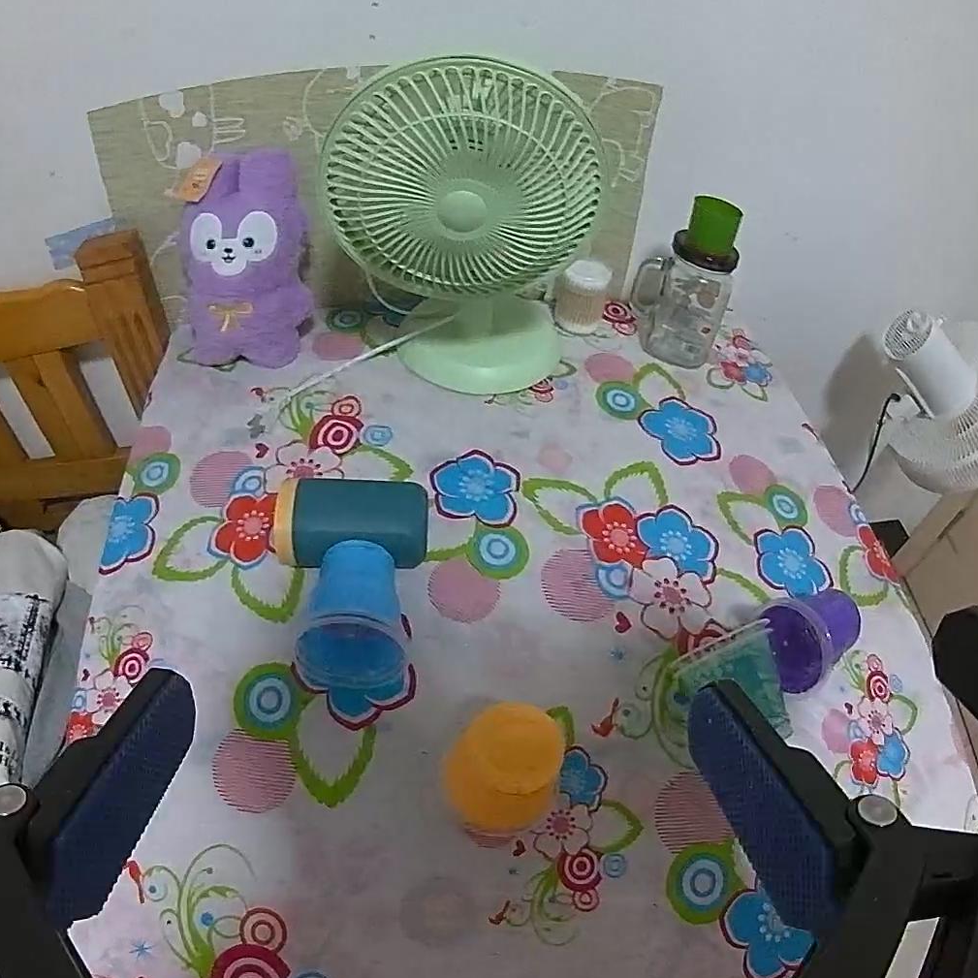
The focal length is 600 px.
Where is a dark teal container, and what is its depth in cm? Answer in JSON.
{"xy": [357, 523], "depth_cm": 41.5}
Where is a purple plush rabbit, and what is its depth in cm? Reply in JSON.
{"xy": [243, 265], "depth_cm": 52.3}
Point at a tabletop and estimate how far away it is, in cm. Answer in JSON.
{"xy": [626, 604], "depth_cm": 43.5}
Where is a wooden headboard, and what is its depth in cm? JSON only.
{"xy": [15, 400], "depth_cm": 68.2}
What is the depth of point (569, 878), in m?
0.310
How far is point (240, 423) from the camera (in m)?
0.552
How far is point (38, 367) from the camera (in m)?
0.622
